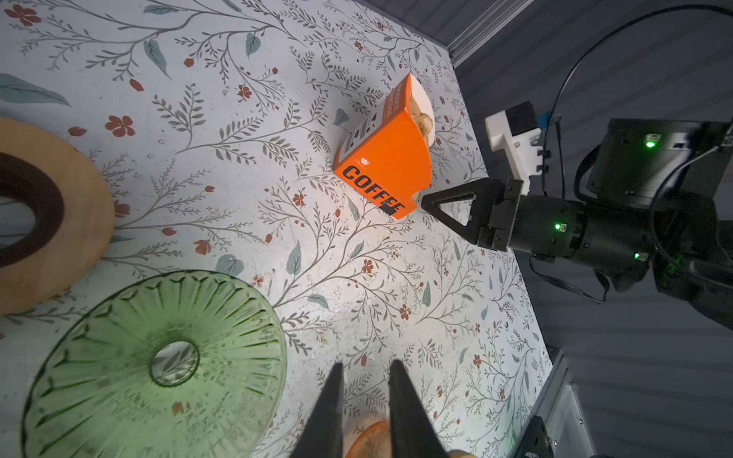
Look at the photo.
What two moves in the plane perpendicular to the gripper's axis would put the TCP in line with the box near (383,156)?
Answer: right: 0.020 m and up: 0.031 m
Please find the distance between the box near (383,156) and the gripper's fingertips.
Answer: 0.212 m
